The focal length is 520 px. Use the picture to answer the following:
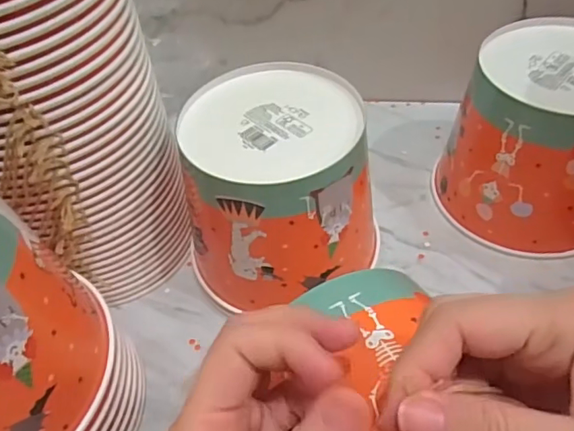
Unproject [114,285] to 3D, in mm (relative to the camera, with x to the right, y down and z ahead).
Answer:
(-139, 56, 417)

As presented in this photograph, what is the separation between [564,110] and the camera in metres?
0.374

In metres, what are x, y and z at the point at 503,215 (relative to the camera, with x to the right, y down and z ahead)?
(0.177, 0.000, 0.432)

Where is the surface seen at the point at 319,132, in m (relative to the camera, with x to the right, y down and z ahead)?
(0.022, -0.057, 0.361)

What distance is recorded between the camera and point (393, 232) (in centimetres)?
47.4

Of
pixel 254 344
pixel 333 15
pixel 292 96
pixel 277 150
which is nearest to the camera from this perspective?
pixel 254 344

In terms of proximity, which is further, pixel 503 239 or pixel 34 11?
pixel 503 239

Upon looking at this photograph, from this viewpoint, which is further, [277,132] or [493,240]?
[493,240]

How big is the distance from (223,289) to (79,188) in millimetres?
137

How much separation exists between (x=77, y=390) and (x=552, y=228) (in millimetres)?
369

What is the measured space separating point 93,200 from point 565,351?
0.299 m

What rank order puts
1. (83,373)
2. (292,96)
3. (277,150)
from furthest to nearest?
(292,96)
(277,150)
(83,373)

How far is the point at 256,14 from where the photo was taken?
0.541 meters

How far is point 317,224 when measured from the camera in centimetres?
35.1

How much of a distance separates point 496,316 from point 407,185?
33.9 centimetres

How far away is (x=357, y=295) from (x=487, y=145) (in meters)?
0.202

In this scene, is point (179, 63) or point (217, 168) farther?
point (179, 63)

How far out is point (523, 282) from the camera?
1.412 feet

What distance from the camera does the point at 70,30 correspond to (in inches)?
12.03

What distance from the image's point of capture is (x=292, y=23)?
0.551 m

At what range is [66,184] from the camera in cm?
33.7

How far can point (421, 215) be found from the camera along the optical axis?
1.591 ft

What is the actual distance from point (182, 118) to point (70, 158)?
0.275 ft
